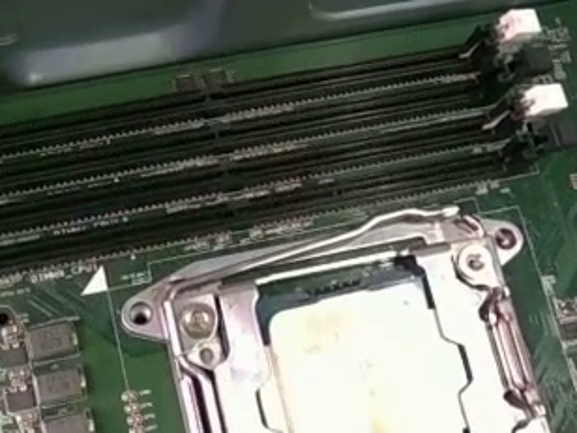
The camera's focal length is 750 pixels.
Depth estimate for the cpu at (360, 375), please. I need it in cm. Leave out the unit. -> 17.3
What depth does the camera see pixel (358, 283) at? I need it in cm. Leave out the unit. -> 18.2
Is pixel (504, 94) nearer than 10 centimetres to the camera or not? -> No.
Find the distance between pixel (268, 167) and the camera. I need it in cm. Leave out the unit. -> 18.9
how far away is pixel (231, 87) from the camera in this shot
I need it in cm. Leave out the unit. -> 19.3
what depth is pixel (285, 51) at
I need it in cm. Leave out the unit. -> 20.1
